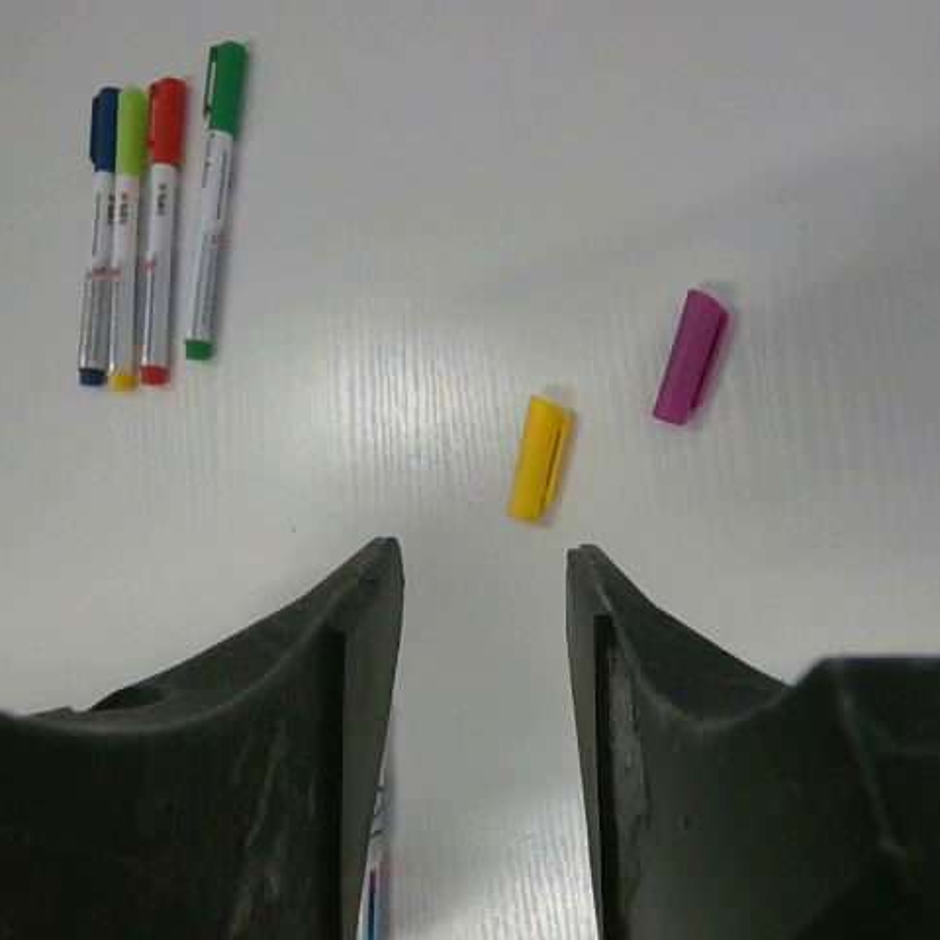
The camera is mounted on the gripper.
Q: Based on this wrist cam shot, is the yellow cap @ (545, 435) left of where the TCP is now?
A: No
Q: How far is it, along the gripper's heading, from the fingertips to the yellow cap @ (545, 435) in centimeters?
A: 9.0
Q: Tell me which way, left or right, the TCP should go for the purple pen cap @ (702, 328).
A: right
Q: How far past the fingertips, in the pointing direction, is the purple pen cap @ (702, 328) in centimeters?
A: 10.5
